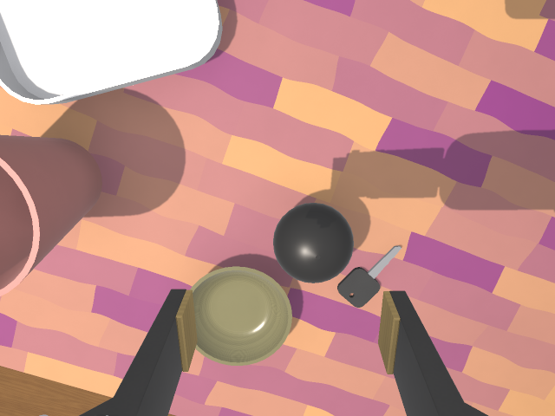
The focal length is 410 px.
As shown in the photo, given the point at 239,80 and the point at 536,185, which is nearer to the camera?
the point at 239,80

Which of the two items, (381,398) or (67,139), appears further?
(381,398)

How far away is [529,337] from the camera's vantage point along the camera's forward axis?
0.35 meters

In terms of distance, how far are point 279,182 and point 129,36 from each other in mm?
143

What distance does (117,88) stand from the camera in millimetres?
287

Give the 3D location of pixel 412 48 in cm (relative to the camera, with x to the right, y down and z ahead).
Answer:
(9.4, -11.2, 28.9)

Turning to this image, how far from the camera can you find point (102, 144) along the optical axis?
0.30 meters

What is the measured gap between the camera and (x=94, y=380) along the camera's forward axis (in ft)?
1.14

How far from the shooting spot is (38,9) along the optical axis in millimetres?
273

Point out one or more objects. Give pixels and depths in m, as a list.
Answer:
- bowl (240, 315): 0.332 m
- cup (49, 195): 0.213 m
- ball (313, 243): 0.264 m
- key (364, 281): 0.328 m

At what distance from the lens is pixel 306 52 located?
0.943ft

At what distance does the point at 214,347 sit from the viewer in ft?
1.08

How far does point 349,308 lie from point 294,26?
21.9 centimetres

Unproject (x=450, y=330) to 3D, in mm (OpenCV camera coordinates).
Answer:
(145, 103, 346)

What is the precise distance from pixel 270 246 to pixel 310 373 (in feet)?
0.39

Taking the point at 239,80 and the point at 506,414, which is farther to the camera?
the point at 506,414

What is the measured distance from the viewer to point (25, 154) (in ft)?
0.70

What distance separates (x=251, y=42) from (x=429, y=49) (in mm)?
124
